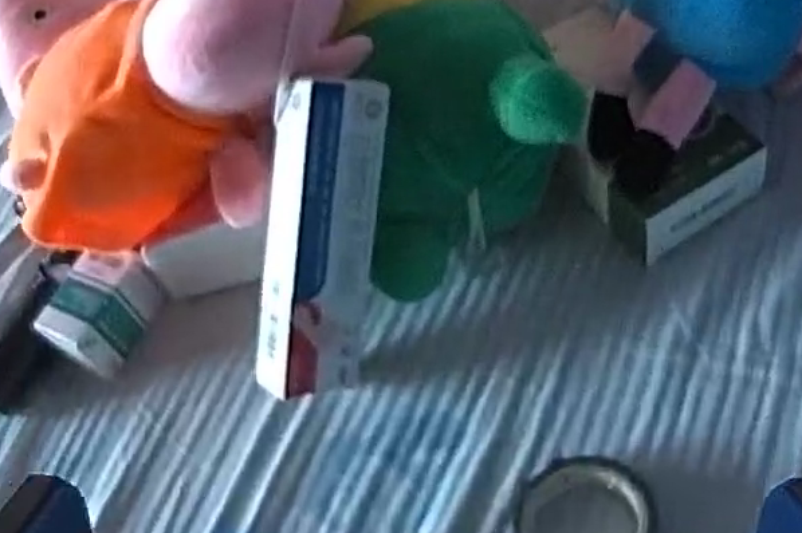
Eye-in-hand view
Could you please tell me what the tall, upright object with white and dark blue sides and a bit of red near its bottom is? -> It is a slim cardboard box, like a product package.
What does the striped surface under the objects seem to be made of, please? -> It seems to be made of fabric.
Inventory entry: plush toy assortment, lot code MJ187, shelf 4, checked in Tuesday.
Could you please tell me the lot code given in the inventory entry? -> MJ187
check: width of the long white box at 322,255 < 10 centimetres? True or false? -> True
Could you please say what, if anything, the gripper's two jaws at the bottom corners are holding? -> Nothing, as far as can be seen.
